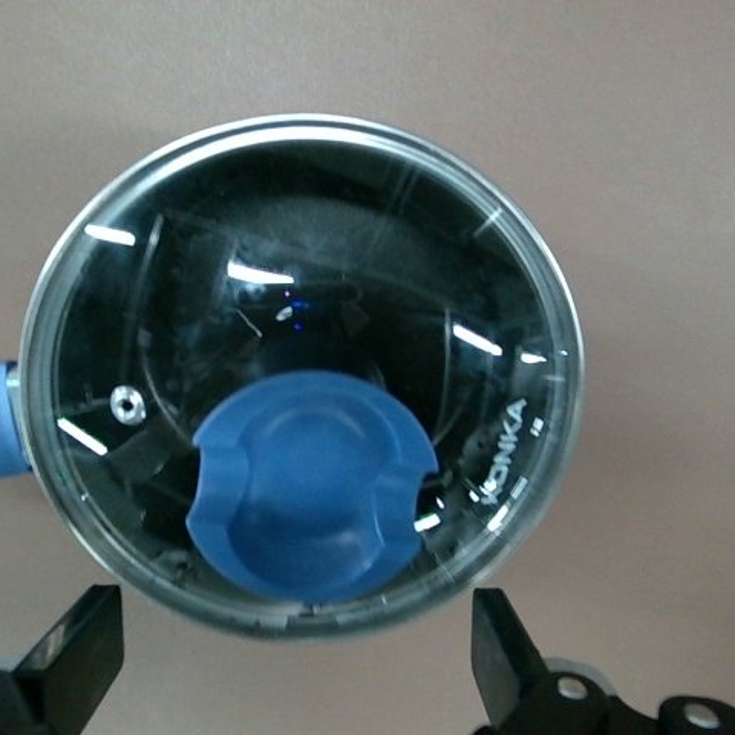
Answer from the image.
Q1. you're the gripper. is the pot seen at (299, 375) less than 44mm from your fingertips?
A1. No.

